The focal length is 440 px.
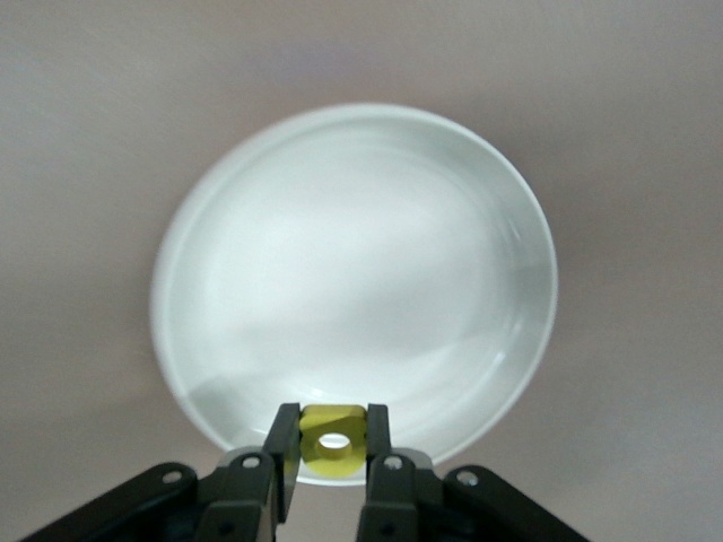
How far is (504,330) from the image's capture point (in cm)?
24.6

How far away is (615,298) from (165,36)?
0.915 feet

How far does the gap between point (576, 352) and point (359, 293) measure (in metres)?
0.149

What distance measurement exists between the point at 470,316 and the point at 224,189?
14.7 cm

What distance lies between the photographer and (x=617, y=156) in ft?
0.785

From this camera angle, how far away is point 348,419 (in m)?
0.146

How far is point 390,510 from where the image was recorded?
0.305ft

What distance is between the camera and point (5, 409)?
0.221 m

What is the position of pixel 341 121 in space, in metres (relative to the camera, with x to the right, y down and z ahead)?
(-0.010, -0.065, 0.186)

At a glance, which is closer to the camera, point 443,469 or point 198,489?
point 198,489

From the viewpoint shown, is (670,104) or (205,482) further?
(670,104)

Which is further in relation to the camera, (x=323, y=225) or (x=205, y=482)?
(x=323, y=225)

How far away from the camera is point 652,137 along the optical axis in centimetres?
23.9

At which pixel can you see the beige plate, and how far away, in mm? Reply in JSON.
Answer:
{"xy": [227, 216], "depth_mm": 196}

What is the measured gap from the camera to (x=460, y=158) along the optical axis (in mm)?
205

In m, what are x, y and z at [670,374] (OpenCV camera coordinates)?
(0.209, 0.069, 0.296)

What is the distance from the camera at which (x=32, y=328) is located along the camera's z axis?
211mm

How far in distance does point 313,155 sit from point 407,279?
8.1 cm
